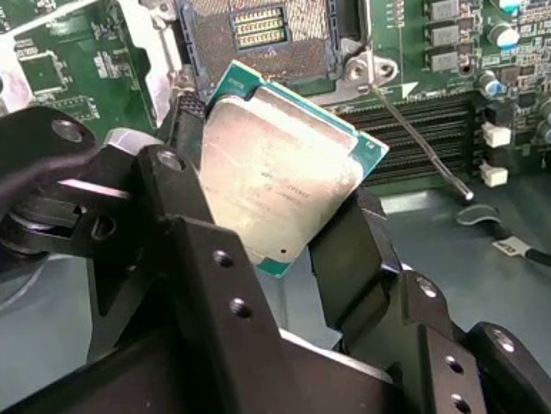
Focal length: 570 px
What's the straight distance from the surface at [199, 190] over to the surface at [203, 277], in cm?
3.1 cm

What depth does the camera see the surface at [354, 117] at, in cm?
24.3 cm

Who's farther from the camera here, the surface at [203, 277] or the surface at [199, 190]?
the surface at [199, 190]

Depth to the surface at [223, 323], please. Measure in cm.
7.7 cm

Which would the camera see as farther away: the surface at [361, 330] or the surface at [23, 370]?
the surface at [23, 370]

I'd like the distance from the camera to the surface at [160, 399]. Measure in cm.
6.9 cm

